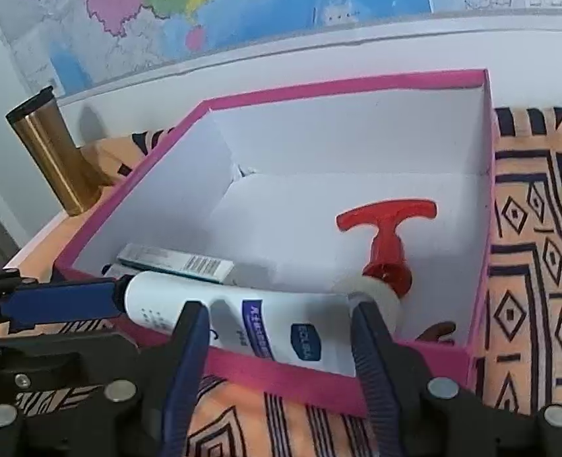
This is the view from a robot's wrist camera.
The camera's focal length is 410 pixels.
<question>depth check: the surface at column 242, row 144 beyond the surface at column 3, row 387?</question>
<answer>yes</answer>
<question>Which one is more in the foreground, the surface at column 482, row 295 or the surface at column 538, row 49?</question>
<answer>Pretty sure it's the surface at column 482, row 295.</answer>
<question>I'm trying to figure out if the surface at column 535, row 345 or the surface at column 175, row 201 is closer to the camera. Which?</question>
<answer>The closer one is the surface at column 535, row 345.</answer>
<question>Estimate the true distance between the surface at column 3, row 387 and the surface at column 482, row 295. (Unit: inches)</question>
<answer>~6.9 in</answer>
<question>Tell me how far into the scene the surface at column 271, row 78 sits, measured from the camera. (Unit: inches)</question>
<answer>17.0 in, roughly.</answer>
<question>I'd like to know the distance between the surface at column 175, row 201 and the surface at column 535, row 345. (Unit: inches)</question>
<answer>Around 13.2 in, point to point.</answer>
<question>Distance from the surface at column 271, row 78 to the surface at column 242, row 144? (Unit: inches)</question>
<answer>Close to 3.2 in.</answer>
